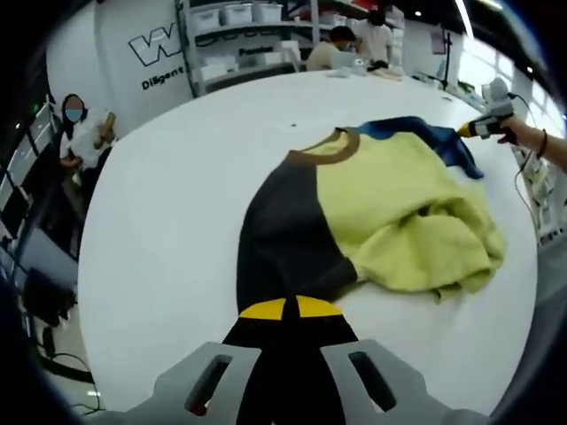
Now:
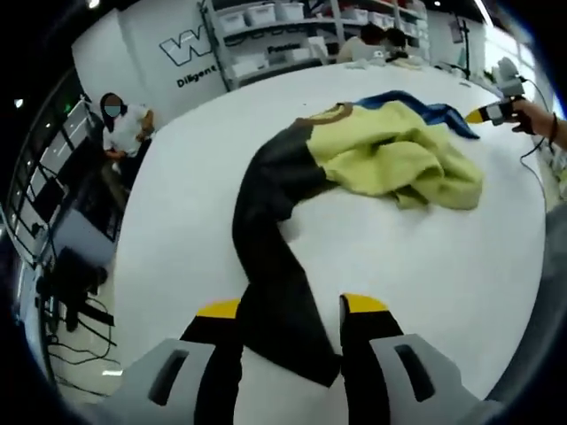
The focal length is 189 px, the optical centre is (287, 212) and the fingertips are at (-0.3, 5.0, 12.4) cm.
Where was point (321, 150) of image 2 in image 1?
[344, 229]
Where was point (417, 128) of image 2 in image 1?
[460, 197]
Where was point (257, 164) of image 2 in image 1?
[251, 236]
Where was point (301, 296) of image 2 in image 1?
out of view
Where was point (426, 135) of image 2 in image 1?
[472, 208]
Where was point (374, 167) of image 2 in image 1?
[409, 250]
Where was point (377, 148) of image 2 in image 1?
[409, 219]
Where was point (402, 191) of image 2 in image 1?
[445, 287]
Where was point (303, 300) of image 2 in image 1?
out of view
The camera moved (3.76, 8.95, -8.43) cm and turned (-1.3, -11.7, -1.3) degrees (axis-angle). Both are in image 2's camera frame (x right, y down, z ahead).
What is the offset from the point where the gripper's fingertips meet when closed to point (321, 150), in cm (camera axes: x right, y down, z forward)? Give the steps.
Match in image 1: (344, 229)
Lens distortion: small
With the camera's turn undone = (344, 229) rotated by (1.3, 11.7, 1.3) degrees = (389, 228)
Parallax in y = 228 - 150 = 78 px
Pixels from centre = 228 - 212 = 16 px
Depth = (focal length · move down - pixels from centre · move ahead) / parallax = (189 · 8.95 - 16 · (-8.43)) / 78 = (1691.55 - (-134.88)) / 78 = 1826.43 / 78 = 23.4 cm
Right of the camera ≈ 4.4 cm
Down from the camera ≈ -8.0 cm
From the fingertips = (right, down, depth) - fingertips = (4.4, -8.0, 23.4) - (-0.3, 5.0, 12.4) = (4.7, -13.0, 11.0) cm
Between the fingers? no
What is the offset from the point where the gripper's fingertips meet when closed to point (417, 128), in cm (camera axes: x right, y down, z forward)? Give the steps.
Match in image 1: (460, 197)
Lens distortion: too large to triangulate
Estimated depth ≈ 16.9 cm
Right of the camera ≈ 15.6 cm
Down from the camera ≈ -10.0 cm
From the fingertips = (right, down, depth) - fingertips = (15.6, -10.0, 16.9) - (-0.3, 5.0, 12.4) = (15.9, -15.0, 4.5) cm
Between the fingers? no
